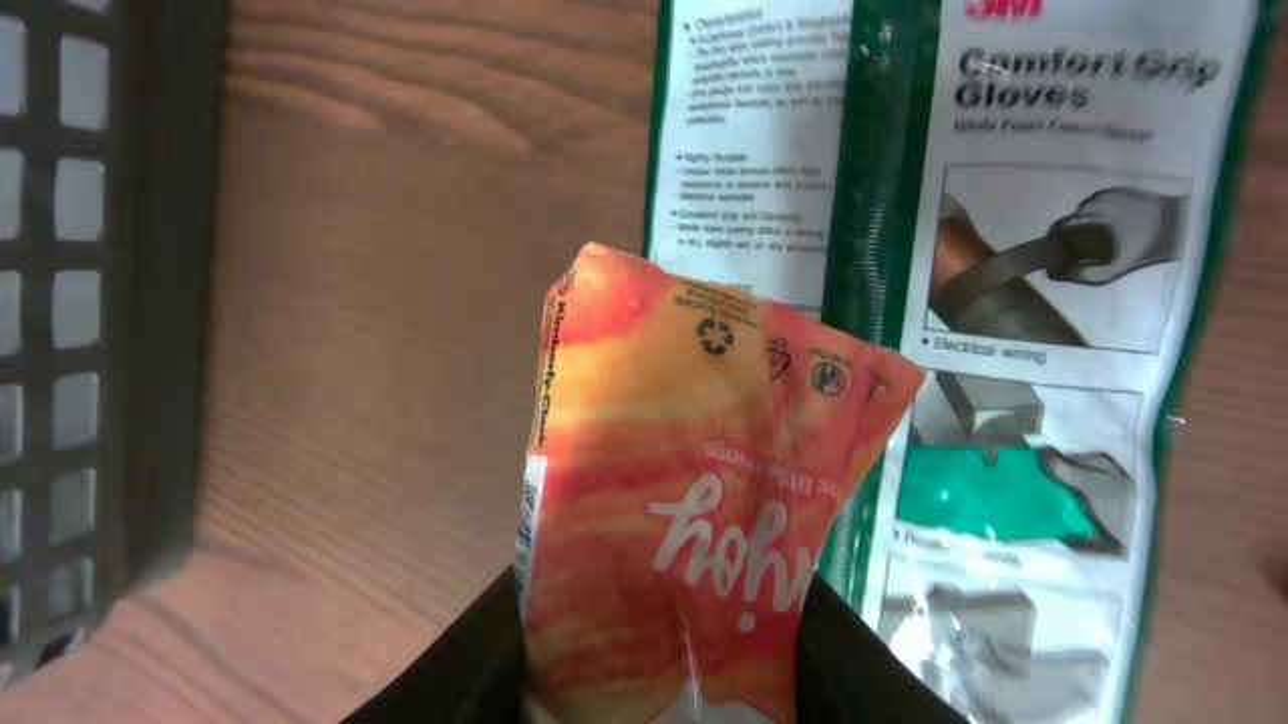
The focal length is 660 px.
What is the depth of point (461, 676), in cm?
6.2
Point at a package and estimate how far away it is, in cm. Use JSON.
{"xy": [721, 409], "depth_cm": 7.3}
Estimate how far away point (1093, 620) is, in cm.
15.1
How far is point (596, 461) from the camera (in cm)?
7.2
